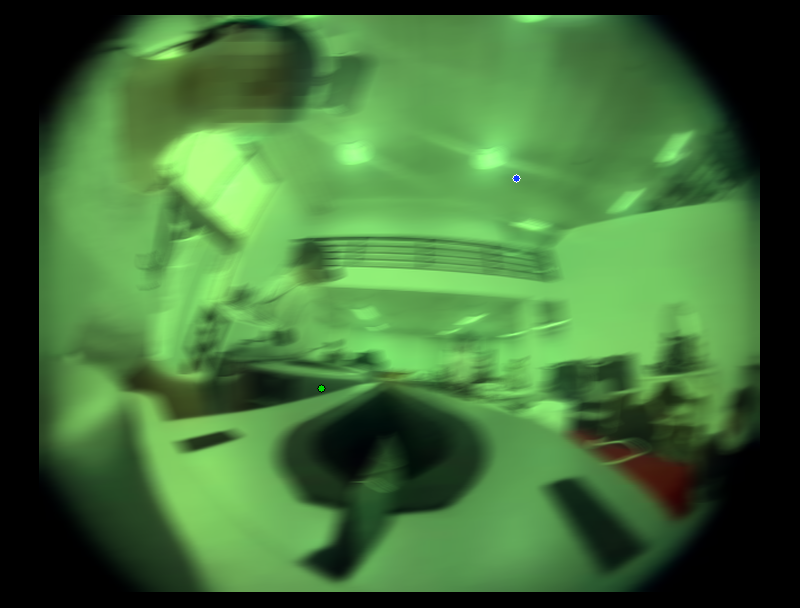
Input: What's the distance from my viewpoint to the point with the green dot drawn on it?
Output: Around 0.11 metres.
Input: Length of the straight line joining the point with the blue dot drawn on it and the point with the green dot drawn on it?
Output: Around 5.12 metres.
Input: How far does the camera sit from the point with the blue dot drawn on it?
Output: Around 3.01 metres.
